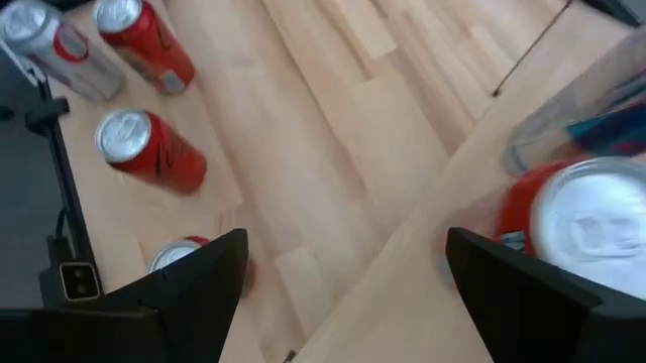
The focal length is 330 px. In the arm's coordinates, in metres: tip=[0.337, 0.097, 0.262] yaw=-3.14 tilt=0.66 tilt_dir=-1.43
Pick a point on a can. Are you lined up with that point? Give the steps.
Can: pixel (133, 29)
Going straight down, the gripper lands at: (354, 270)
Gap right in the picture ~ -0.226 m
Gap up in the picture ~ 0.241 m
Picture right, in the arm's axes = (cos(yaw), sin(yaw)) = (cos(-3.14), sin(-3.14)) = (-1.000, -0.002)
Picture up, in the arm's axes = (-sin(yaw), cos(yaw)) = (0.002, -1.000)
Move = gap right * picture right + gap up * picture up = -0.226 * (-1.000, -0.002) + 0.241 * (0.002, -1.000) = (0.226, -0.241) m
Goal = tip + move = (0.337, 0.097) + (0.226, -0.241) = (0.563, -0.144) m
Length of the move = sqrt(0.226**2 + (-0.241)**2) = 0.330 m
Lined up (within 0.02 m)? 0.330 >= 0.02, so no
